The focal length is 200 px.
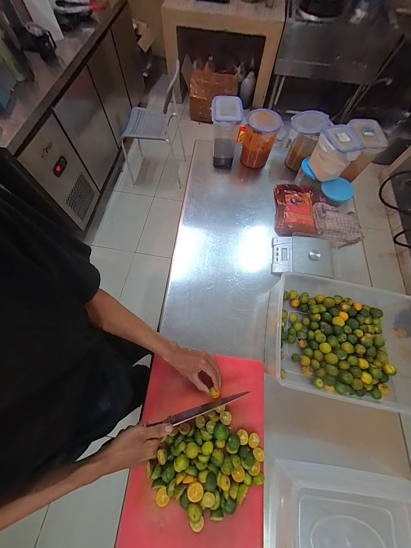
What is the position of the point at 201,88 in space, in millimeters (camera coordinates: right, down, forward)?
(-42, -1787, 1900)

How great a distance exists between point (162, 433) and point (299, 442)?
43.3cm

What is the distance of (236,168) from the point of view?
2.736 feet

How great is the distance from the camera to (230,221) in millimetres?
740

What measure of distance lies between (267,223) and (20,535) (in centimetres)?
201.7

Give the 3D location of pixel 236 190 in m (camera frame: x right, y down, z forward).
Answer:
(0.126, -0.344, 0.809)

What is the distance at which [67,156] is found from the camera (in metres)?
1.248

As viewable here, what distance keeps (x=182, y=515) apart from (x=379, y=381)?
58.2cm

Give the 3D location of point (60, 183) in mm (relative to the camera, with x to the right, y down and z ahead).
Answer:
(-891, -560, 1213)

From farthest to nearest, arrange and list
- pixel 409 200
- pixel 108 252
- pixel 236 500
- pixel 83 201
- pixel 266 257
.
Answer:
pixel 409 200 → pixel 108 252 → pixel 83 201 → pixel 266 257 → pixel 236 500

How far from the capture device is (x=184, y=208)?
76.7cm

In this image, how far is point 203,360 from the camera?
47.3cm

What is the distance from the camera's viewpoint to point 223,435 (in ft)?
1.488

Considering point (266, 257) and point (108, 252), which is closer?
point (266, 257)

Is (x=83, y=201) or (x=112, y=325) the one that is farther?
(x=83, y=201)

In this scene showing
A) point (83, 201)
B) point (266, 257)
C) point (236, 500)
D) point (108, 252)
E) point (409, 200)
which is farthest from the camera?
point (409, 200)

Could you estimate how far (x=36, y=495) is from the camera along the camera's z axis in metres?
0.287

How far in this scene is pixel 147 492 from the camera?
43.8cm

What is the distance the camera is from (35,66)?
3.973 ft

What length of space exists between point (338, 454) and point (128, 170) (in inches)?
85.34

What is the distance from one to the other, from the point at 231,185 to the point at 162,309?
58.0cm

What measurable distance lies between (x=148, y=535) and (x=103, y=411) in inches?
11.23

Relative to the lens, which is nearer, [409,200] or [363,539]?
[363,539]
